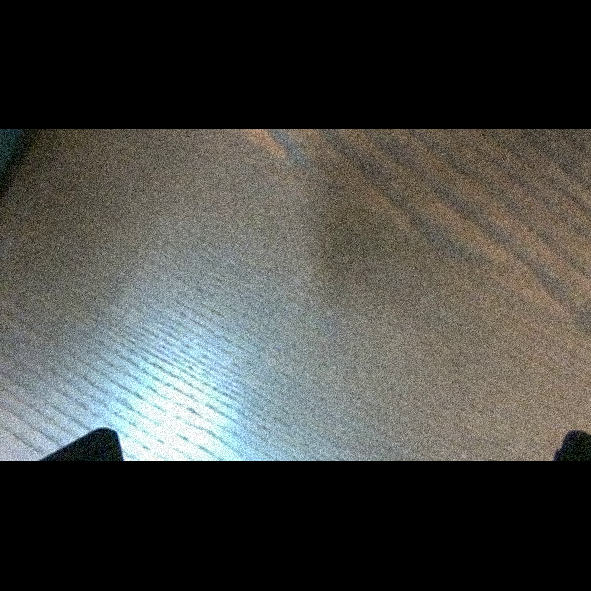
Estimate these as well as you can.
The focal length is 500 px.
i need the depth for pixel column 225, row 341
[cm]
24.5

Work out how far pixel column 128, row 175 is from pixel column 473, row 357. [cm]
18.8

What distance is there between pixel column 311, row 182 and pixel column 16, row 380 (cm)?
17.1

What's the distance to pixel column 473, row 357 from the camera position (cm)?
24.1

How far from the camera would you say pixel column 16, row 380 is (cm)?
25.0

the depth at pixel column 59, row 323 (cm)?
24.7

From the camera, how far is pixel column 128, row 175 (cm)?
24.1

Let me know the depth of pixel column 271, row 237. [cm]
24.0

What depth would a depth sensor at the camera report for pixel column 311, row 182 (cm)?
23.8

